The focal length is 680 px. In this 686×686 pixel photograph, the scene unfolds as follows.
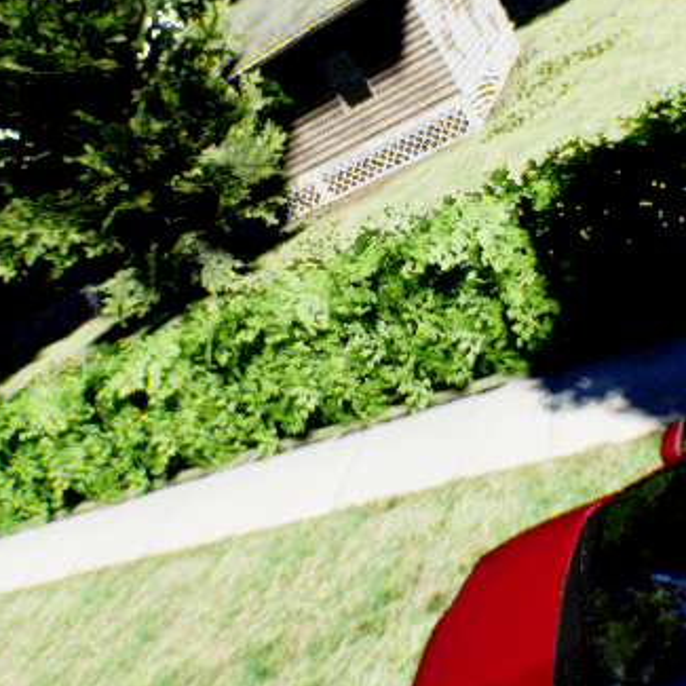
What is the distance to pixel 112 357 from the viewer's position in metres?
9.29

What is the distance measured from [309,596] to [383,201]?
11551 millimetres

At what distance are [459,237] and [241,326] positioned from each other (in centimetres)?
280

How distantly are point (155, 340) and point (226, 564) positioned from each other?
9.45ft

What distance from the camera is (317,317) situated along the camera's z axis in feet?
23.1

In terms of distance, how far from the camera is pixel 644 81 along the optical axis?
40.6 feet

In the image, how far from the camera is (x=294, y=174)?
19.3 m

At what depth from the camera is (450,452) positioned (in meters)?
6.40

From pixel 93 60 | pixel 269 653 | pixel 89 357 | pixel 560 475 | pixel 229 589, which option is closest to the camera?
pixel 560 475

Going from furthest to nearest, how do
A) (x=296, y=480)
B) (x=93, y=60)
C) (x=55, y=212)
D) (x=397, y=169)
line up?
1. (x=397, y=169)
2. (x=55, y=212)
3. (x=93, y=60)
4. (x=296, y=480)

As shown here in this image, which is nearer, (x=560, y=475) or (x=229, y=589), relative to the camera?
(x=560, y=475)

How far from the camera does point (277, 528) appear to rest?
7.11m

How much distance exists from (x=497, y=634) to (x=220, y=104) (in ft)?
51.8

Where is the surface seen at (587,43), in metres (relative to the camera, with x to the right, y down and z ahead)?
(7.36, -9.00, 18.41)

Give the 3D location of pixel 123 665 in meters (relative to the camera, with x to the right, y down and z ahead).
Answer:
(-1.87, 2.73, 6.84)

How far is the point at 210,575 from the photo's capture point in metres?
7.17

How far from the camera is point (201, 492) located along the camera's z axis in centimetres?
873

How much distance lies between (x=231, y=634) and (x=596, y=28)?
20.3m

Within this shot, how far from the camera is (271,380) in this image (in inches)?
332

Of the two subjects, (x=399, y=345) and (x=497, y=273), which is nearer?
(x=497, y=273)

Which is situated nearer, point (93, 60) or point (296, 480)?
point (296, 480)

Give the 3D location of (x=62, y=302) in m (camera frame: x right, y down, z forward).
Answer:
(-9.87, -1.70, 25.51)

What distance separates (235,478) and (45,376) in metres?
14.4
